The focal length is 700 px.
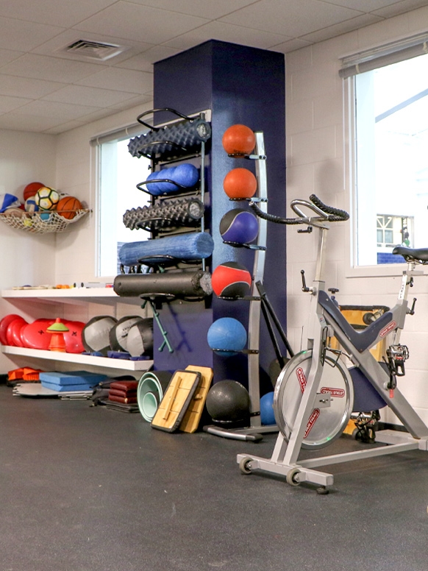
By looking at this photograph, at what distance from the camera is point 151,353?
5.83 metres

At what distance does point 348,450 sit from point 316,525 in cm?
144

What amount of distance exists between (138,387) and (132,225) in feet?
4.13

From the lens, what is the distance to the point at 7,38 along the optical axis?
5.22 metres

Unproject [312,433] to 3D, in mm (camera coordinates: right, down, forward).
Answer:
(523, 779, 3703)

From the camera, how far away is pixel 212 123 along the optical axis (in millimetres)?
5148

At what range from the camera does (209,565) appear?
2.47 meters

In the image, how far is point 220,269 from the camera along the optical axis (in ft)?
15.1

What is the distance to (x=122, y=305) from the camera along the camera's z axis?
24.0ft

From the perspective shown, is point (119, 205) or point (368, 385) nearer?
point (368, 385)

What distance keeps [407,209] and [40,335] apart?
4305mm

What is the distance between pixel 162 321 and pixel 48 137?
392 cm

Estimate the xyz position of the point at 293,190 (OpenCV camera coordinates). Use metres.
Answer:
(0.62, -0.74, 5.50)

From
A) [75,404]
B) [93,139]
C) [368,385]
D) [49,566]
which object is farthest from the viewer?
[93,139]

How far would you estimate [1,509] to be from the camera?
3.13 meters

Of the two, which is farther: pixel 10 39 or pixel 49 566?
pixel 10 39

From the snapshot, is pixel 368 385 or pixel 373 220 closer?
pixel 368 385

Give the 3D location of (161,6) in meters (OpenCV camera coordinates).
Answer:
(-0.35, -1.84, 4.63)

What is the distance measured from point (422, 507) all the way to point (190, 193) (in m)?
2.96

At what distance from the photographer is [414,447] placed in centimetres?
420

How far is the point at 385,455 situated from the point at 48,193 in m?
4.93

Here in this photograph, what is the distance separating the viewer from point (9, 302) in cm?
812

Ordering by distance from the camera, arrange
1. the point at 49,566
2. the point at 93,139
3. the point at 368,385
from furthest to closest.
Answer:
the point at 93,139 > the point at 368,385 > the point at 49,566
